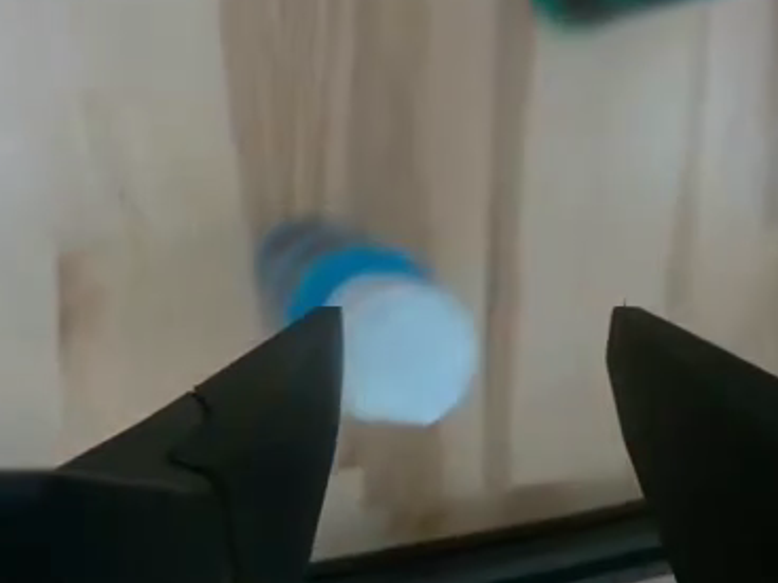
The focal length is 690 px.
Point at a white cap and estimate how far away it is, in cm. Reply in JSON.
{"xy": [411, 339], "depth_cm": 13.5}
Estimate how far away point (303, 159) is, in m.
0.214
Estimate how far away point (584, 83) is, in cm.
24.6
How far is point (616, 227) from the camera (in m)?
0.257
